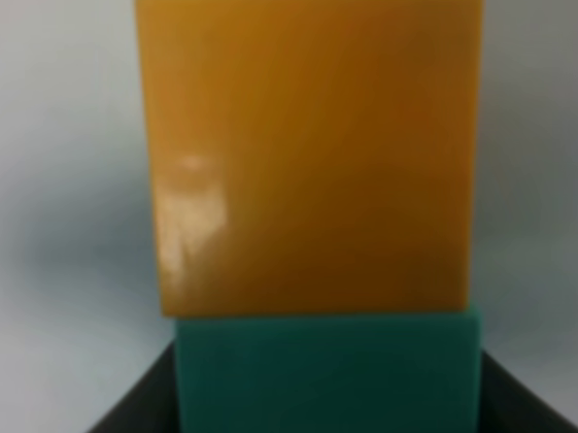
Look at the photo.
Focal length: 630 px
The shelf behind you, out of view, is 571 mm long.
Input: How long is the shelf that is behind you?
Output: 571 mm.
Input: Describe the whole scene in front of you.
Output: An orange block with a shiny face fills much of the upper middle of the view, and a dark teal block sits directly below it in the picture. Dark shapes, probably parts of my gripper, show on either side of the teal block at the bottom. The background is a blurry, pale grey surface with darker shading.
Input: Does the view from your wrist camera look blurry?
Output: Yes, the picture is soft and out of focus.
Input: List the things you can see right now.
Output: I can see an orange block, a teal block, dark parts at the bottom edge that are probably my gripper, and a pale grey surface.
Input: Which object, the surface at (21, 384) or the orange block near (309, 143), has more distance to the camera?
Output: The surface at (21, 384).
